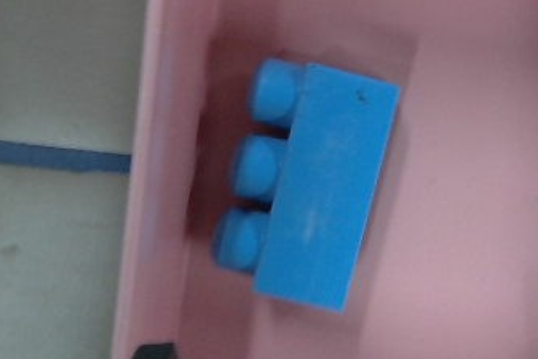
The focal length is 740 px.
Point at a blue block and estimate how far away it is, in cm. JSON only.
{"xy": [318, 174], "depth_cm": 30.0}
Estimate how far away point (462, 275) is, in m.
0.339
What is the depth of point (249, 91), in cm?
30.5
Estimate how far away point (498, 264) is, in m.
0.341
